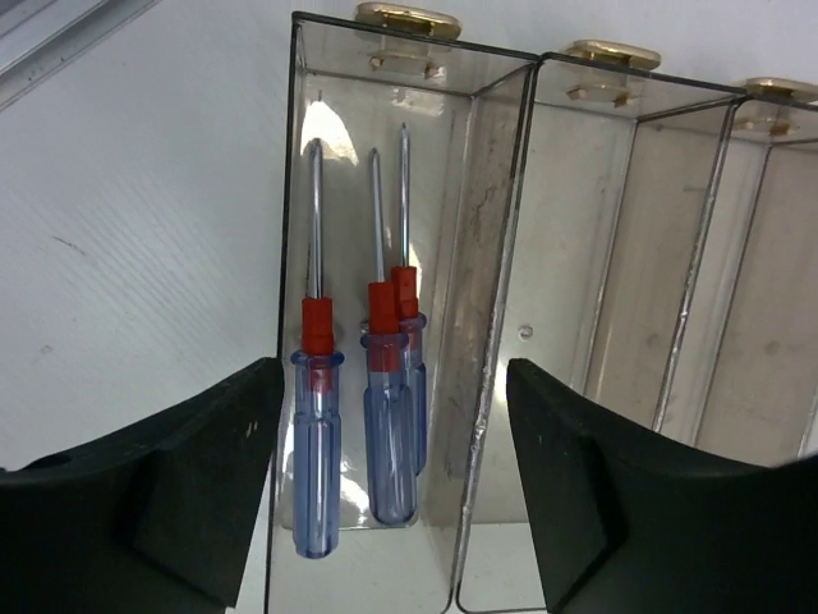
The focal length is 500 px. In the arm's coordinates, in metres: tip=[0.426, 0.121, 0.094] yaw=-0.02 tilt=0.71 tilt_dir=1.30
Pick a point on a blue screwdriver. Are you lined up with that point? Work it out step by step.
Blue screwdriver: at (404, 275)
Where the gripper would land if lowered straight down: (362, 314)
Gap right in the image ≈ 0.018 m
Gap up in the image ≈ 0.019 m
Image right, in the arm's axes = (cos(yaw), sin(yaw)) = (cos(-0.02), sin(-0.02)) = (1.000, -0.020)
Image up, in the arm's axes = (-sin(yaw), cos(yaw)) = (0.020, 1.000)
Move = gap right × image right + gap up × image up = 0.018 × (1.000, -0.020) + 0.019 × (0.020, 1.000) = (0.018, 0.019) m
Goal = tip + move = (0.426, 0.121) + (0.018, 0.019) = (0.444, 0.140) m
Length of the move = √(0.018² + 0.019²) = 0.026 m
Lined up (within 0.02 m)? 0.026 ≥ 0.02, so no
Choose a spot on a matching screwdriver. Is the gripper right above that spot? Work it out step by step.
Matching screwdriver: at (316, 472)
Where the gripper would land if lowered straight down: (362, 314)
Gap right in the image ≈ -0.024 m
Gap up in the image ≈ -0.068 m
Image right, in the arm's axes = (cos(yaw), sin(yaw)) = (cos(-0.02), sin(-0.02)) = (1.000, -0.020)
Image up, in the arm's axes = (-sin(yaw), cos(yaw)) = (0.020, 1.000)
Move = gap right × image right + gap up × image up = -0.024 × (1.000, -0.020) + (-0.068) × (0.020, 1.000) = (-0.025, -0.068) m
Goal = tip + move = (0.426, 0.121) + (-0.025, -0.068) = (0.401, 0.053) m
Length of the move = √((-0.025)² + (-0.068)²) = 0.072 m
Lined up (within 0.02 m)? 0.072 ≥ 0.02, so no
